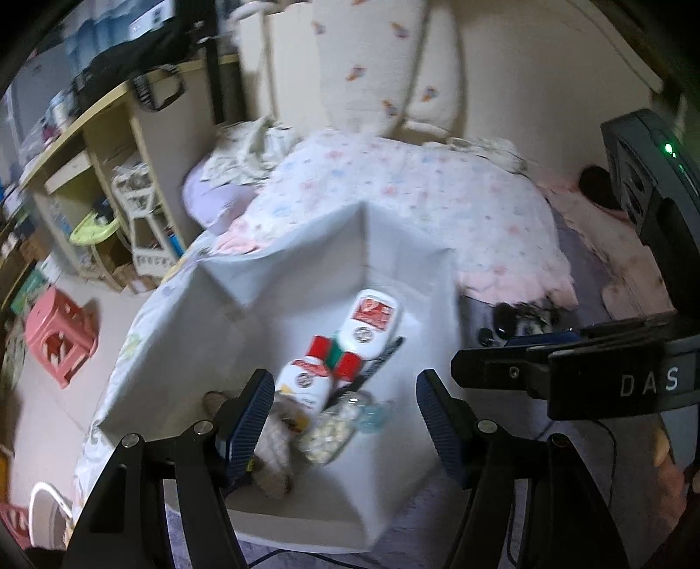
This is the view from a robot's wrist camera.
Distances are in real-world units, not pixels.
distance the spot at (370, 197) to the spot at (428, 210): 10.5 cm.
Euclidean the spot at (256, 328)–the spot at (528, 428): 35.8 cm.
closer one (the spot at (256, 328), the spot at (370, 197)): The spot at (256, 328).
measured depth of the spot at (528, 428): 25.0 cm.
